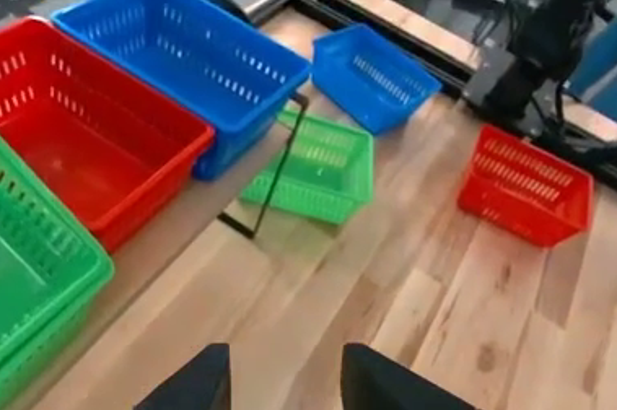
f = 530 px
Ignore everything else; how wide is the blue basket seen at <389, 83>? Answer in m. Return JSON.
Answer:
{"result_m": 0.160}
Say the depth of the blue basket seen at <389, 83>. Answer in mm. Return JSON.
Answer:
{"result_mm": 730}
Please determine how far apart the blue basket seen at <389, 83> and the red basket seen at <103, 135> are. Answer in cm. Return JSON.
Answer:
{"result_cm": 50.2}
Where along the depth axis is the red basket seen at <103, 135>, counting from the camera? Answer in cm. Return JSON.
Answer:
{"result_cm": 36.5}
